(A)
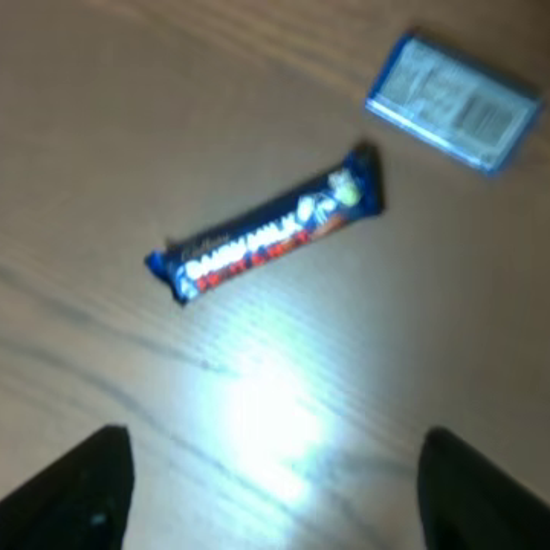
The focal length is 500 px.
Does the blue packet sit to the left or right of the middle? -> right
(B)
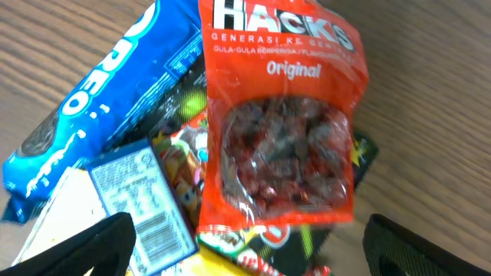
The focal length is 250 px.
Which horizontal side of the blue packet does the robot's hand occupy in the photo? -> right
